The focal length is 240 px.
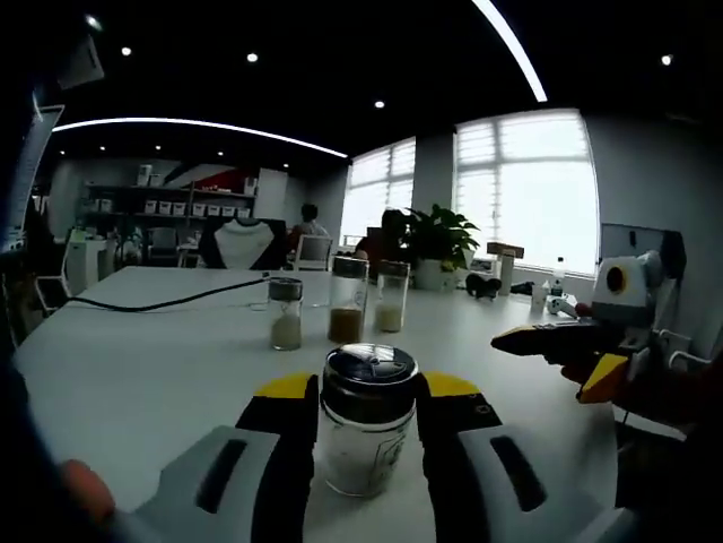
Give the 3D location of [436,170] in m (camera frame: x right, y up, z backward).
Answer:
(0.856, 1.282, -2.760)

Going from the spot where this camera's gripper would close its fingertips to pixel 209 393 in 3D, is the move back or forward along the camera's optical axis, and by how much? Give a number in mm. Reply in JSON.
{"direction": "forward", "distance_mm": 70}

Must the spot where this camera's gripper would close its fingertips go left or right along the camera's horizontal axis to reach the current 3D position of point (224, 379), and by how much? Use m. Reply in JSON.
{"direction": "left", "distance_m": 0.176}

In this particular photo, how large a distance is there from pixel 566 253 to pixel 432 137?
2.244m

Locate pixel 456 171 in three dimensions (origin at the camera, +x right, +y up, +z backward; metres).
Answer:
(1.042, 1.184, -2.525)

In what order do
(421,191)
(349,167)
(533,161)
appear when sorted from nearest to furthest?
(533,161) → (421,191) → (349,167)

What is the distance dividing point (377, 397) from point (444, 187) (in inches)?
115.53

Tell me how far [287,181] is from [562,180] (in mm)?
5322

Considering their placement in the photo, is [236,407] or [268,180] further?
[268,180]

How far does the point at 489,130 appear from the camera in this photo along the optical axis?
6.918 feet

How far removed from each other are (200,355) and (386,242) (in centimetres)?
80.0

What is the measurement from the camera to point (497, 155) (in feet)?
6.831

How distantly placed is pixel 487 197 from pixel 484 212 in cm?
16.7

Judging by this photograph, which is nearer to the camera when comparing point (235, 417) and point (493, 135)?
point (235, 417)

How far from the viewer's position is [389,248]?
96.0cm

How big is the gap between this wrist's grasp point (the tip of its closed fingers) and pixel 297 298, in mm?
210

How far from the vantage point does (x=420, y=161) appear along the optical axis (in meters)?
2.958

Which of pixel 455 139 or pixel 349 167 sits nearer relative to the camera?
pixel 455 139

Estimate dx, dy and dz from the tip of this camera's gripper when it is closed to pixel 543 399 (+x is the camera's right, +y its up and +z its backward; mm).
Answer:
(232, -119, -90)

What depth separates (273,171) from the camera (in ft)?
16.193

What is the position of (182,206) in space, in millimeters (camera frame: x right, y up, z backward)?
(-3672, 1264, -3469)

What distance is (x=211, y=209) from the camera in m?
3.985

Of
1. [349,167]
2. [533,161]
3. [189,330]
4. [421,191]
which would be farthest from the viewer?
[349,167]

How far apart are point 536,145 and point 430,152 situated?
1.431m

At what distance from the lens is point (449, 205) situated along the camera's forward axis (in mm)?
2619

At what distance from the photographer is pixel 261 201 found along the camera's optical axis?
4.794m

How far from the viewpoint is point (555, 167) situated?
1609 mm
